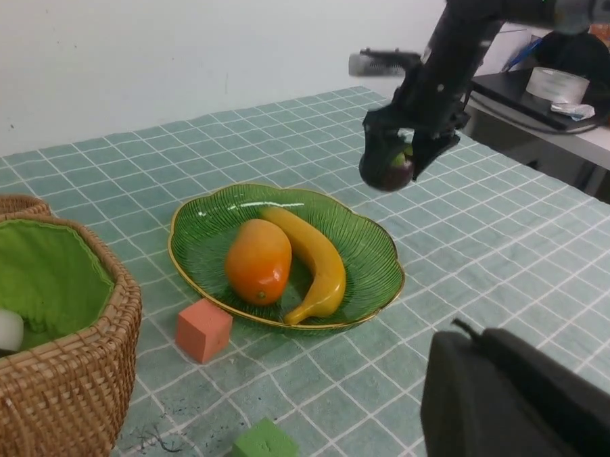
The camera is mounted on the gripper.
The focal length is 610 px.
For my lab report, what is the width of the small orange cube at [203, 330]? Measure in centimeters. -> Maybe 5.4 cm.
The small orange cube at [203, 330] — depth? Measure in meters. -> It's roughly 0.538 m from the lens.
